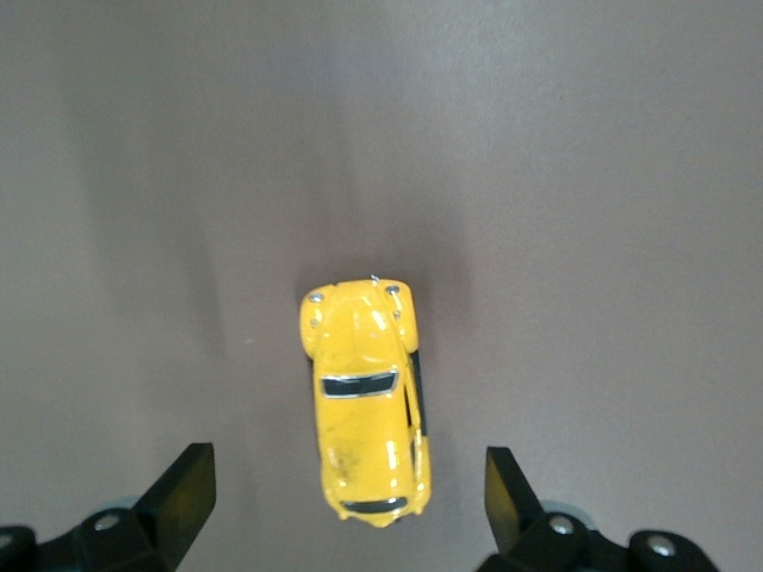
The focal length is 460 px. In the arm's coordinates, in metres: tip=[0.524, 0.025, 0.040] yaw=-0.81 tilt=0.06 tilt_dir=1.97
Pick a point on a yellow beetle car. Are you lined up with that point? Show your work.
Yellow beetle car: at (364, 398)
Spot straight below the gripper: (357, 440)
Offset right in the picture ≈ 0.002 m
Offset up in the picture ≈ 0.016 m
Picture right, in the arm's axes = (cos(yaw), sin(yaw)) = (cos(-0.81), sin(-0.81)) = (0.689, -0.724)
Picture up, in the arm's axes = (-sin(yaw), cos(yaw)) = (0.724, 0.689)
Move = offset right * picture right + offset up * picture up = 0.002 * (0.689, -0.724) + 0.016 * (0.724, 0.689) = (0.013, 0.010) m
Target = tip + move = (0.524, 0.025) + (0.013, 0.010) = (0.537, 0.035) m
Length of the move = sqrt(0.013^2 + 0.010^2) = 0.016 m
Lined up (within 0.02 m)? 0.016 < 0.02, so yes
